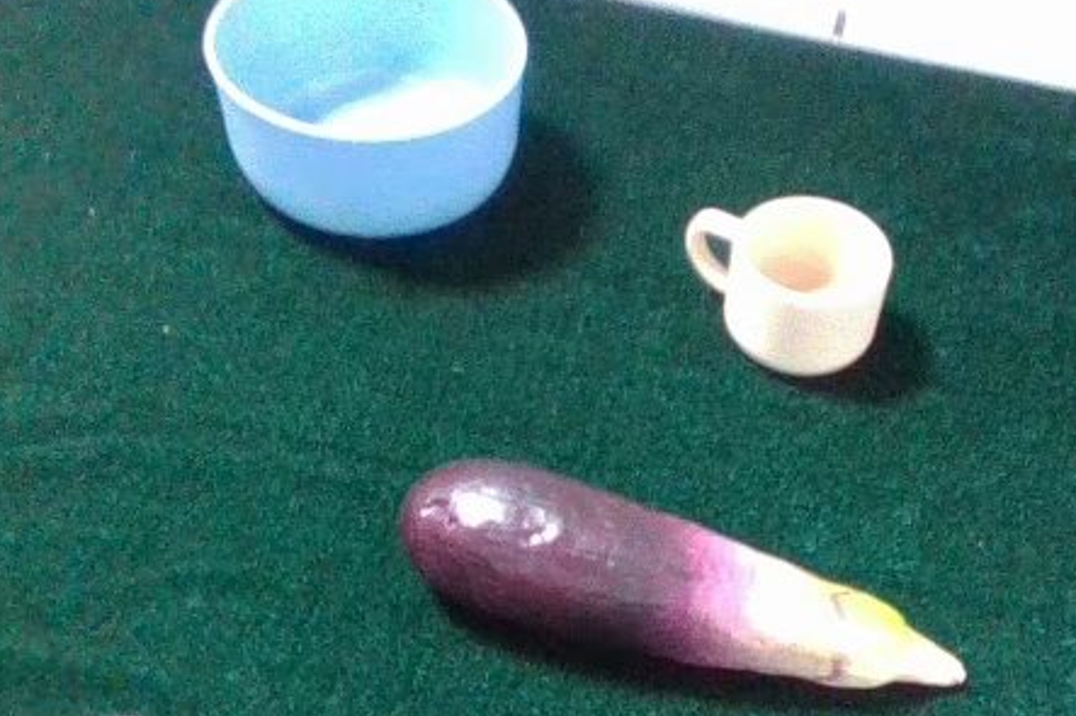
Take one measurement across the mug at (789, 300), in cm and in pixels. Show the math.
Physical size ≈ 6.3 cm
Edges: (789, 197), (789, 372)
Size in the image = 372 − 197 = 175 px
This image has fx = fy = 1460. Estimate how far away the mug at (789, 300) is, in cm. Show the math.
Depth = focal length × physical size / size in the image = 1460 × 6.3 / 175 = 52.6 cm
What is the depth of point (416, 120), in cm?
60.3
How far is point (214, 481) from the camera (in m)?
0.474
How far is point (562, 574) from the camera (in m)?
0.419
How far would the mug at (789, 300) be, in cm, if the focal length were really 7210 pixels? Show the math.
Depth = focal length × physical size / size in the image = 7210 × 6.3 / 175 = 259.6 cm
